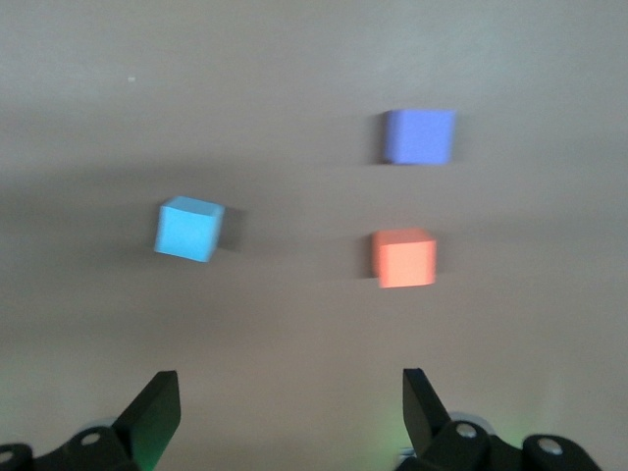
To bring the blue block near (419, 134) to the middle of the view, should the viewport pan left or right?
1) right
2) left
1
If you rotated this photo by 180 degrees, would the blue block near (419, 134) be the lower of the two, compared with the orange block near (404, 252)?
1) no
2) yes
2
If grasping right here misses the orange block near (404, 252), was the gripper too far to the left or right in the camera view?
1) right
2) left
2
Coming at the orange block near (404, 252) from the side opposite the gripper: is that from the right or left in the image?
1) right
2) left
1
To set a sponge in the same half of the image as the blue block near (419, 134), should the robot put it in the left or right half?
1) left
2) right
2
